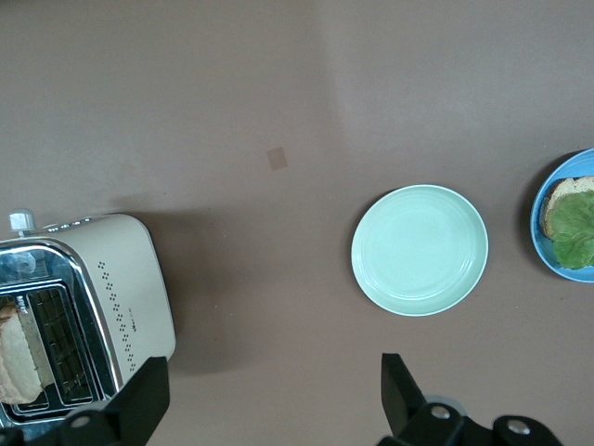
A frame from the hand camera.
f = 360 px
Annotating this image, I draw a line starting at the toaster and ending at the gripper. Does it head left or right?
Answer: Right
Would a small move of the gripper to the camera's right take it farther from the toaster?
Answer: Yes
